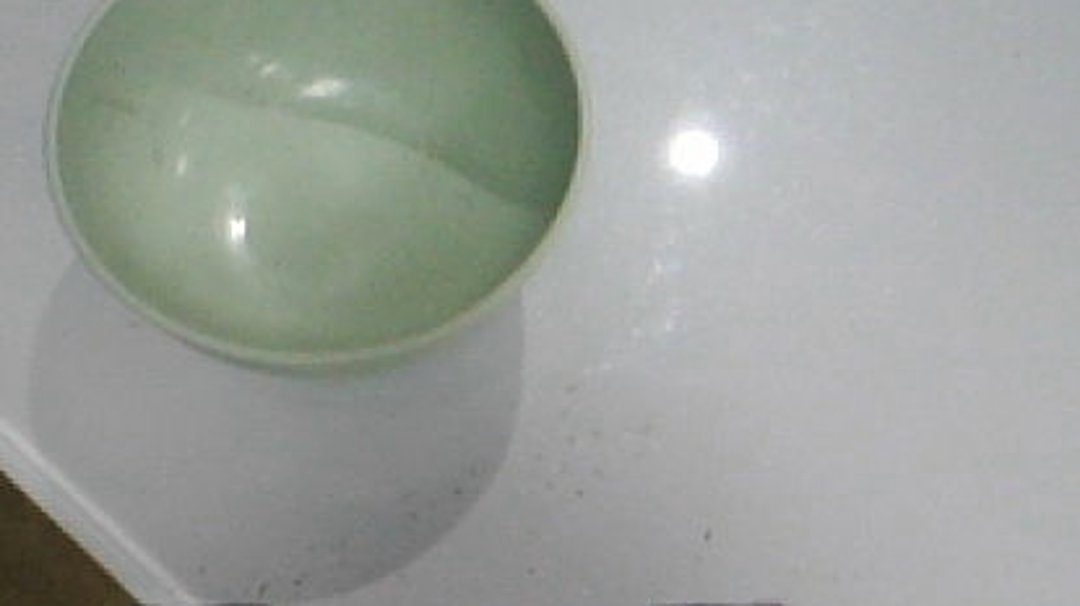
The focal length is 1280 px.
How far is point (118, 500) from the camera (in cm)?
34.2
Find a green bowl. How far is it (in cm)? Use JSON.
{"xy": [318, 118], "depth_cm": 36.5}
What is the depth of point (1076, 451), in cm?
34.7
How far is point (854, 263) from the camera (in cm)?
36.9
